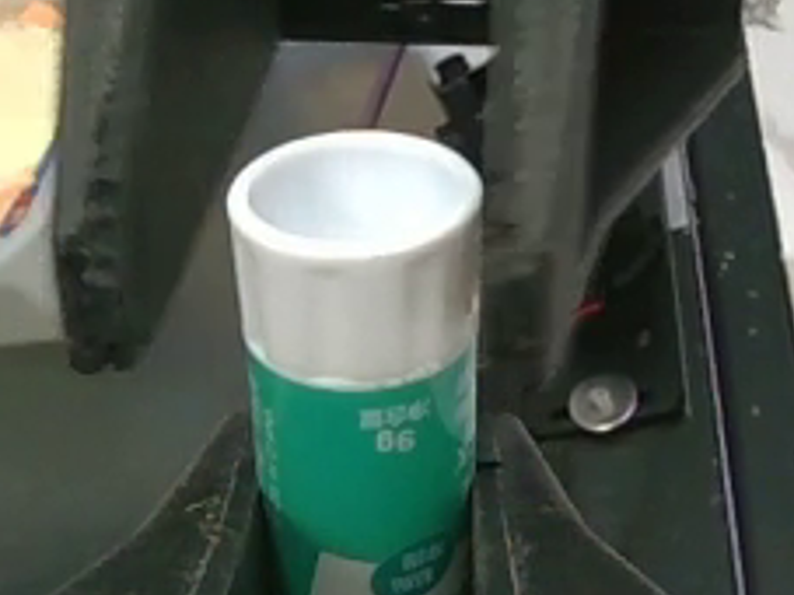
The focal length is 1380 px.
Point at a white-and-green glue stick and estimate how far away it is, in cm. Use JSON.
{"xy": [348, 225], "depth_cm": 10.4}
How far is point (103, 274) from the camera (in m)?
0.101
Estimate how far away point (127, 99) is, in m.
0.104
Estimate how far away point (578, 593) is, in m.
0.093
